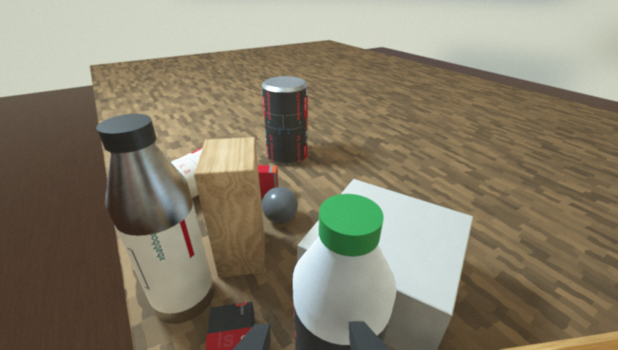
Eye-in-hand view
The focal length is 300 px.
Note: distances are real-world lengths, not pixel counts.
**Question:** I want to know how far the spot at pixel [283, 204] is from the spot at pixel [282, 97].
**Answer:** ~15.6 cm

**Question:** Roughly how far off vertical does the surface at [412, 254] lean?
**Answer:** ~90 degrees

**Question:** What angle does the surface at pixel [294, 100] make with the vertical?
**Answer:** ~0 degrees

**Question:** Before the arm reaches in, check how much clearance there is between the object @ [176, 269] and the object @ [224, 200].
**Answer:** ~0.6 cm

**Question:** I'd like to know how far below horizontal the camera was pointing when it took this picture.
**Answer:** ~33 degrees

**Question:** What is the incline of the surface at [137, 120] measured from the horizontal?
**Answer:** ~0 degrees

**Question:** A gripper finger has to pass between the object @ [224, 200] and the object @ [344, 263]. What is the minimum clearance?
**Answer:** ~8.2 cm

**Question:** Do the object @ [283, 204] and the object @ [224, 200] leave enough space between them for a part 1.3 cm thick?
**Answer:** nope

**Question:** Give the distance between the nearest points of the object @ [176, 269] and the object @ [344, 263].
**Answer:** ~9.3 cm

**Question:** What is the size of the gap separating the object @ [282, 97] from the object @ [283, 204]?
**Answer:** ~10.0 cm

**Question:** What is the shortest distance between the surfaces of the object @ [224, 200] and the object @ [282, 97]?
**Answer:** ~14.4 cm

